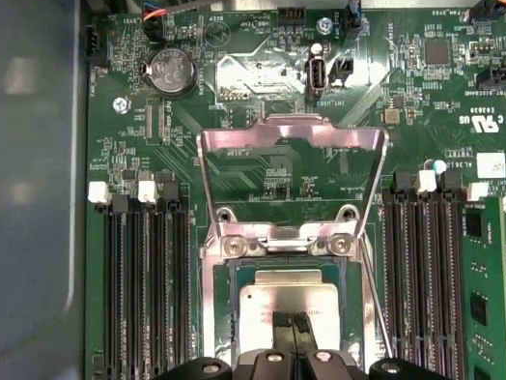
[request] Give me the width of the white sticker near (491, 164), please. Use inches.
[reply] 0.5 inches
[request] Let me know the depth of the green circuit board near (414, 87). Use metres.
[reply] 0.176 metres
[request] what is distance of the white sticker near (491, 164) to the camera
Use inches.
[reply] 6.8 inches
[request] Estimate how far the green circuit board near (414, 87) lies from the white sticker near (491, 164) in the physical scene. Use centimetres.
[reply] 5.0 centimetres
